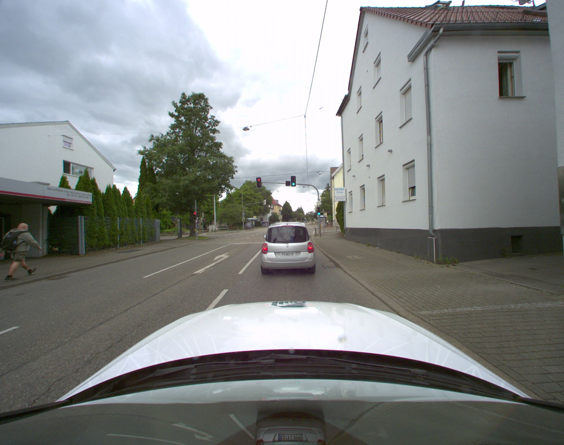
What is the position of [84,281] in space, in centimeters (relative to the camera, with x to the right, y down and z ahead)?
(-614, 181, 644)

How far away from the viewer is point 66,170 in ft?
86.9

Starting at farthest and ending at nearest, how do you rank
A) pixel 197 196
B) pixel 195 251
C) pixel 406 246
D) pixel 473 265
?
pixel 197 196, pixel 195 251, pixel 406 246, pixel 473 265

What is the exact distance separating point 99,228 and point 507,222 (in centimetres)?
1906

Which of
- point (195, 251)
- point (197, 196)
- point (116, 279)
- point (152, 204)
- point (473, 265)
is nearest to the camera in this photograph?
point (473, 265)

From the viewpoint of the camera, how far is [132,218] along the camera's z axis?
15571mm

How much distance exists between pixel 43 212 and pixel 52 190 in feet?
10.5

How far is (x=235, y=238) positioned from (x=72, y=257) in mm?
14098

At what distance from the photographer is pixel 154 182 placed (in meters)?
24.9

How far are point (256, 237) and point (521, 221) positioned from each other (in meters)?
19.5

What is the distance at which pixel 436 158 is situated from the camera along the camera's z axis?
6555 millimetres

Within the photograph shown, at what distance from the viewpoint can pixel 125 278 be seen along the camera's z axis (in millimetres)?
6635

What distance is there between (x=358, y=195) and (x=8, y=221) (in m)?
19.0

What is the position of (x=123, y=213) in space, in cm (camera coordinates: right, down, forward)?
(-1134, -52, 1473)

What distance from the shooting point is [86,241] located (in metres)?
11.9

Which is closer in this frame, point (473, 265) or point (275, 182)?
point (473, 265)

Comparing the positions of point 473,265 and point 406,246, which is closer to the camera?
point 473,265

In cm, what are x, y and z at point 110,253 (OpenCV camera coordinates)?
(-1031, 185, 1238)

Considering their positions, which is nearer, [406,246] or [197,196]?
[406,246]

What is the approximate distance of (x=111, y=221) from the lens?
1361 centimetres

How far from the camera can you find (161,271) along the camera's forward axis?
24.2 ft

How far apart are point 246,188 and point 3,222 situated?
57.0 metres

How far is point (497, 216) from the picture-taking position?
257 inches
